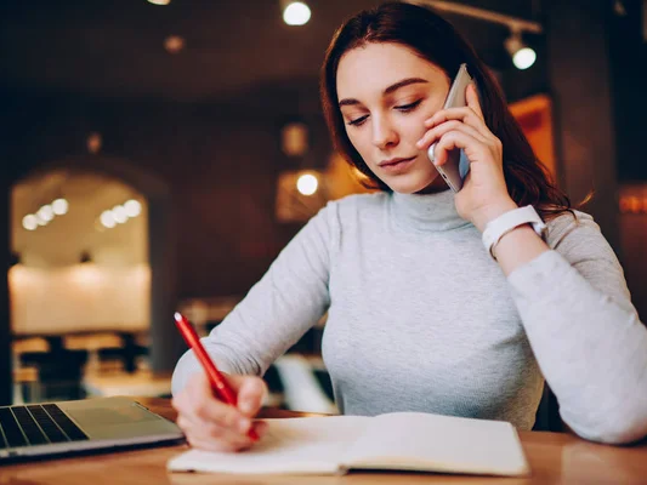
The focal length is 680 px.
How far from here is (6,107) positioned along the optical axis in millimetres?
7229

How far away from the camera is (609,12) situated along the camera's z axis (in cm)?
442

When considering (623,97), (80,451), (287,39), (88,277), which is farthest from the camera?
(88,277)

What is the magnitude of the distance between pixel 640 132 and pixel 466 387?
12.7 ft

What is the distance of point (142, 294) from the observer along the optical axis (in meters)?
14.4

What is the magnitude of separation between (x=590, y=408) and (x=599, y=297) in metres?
0.15

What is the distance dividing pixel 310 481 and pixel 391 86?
730 mm

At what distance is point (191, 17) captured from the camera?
527 centimetres

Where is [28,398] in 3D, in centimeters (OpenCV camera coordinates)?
(-379, 200, 882)

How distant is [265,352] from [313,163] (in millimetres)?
7451

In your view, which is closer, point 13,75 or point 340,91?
point 340,91

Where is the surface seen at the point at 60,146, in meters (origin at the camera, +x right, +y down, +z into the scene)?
(-2.87, -1.05, 7.47)

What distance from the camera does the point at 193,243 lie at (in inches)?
327

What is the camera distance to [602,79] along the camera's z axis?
14.6 ft

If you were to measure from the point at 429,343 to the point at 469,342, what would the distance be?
75 mm

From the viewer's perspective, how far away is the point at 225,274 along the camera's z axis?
8.45 m

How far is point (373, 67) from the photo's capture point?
4.09 ft

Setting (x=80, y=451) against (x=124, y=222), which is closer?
(x=80, y=451)

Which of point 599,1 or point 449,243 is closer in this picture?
point 449,243

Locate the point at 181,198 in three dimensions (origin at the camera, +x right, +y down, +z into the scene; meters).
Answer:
(-1.71, -0.53, 8.23)

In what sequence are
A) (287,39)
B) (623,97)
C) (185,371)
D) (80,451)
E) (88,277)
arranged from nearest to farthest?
1. (80,451)
2. (185,371)
3. (623,97)
4. (287,39)
5. (88,277)

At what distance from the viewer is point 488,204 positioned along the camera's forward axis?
105cm

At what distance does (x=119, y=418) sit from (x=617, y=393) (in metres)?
0.71
